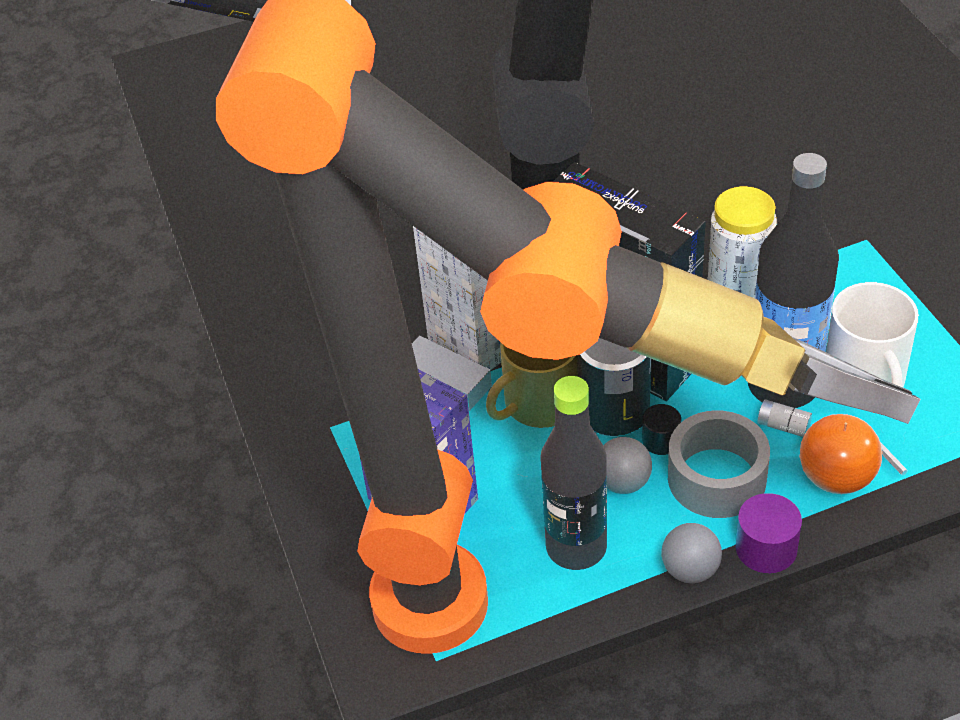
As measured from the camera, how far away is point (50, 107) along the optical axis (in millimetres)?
3065

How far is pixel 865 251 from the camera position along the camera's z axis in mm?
1748

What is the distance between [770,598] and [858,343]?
0.739 m

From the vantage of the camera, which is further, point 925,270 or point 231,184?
point 231,184

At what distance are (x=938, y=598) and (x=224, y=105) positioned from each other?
1515mm

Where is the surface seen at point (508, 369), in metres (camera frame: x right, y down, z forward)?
(0.029, 0.010, 1.561)

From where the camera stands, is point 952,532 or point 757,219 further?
point 952,532

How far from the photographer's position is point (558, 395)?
52.20 inches

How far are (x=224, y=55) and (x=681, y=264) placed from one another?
0.868m

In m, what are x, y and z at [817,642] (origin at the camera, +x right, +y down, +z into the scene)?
(0.468, 0.392, 2.127)

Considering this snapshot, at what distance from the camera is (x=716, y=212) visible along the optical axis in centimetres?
160.9

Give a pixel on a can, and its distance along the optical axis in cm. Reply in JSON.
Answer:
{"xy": [615, 387], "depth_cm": 152.7}

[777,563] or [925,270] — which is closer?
[777,563]

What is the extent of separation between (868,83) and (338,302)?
1.069 metres

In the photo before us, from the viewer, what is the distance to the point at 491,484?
1557 mm

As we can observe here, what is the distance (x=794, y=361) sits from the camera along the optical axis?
1.069 metres

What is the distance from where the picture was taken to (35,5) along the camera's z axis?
3.313 metres

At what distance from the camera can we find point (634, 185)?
72.84 inches
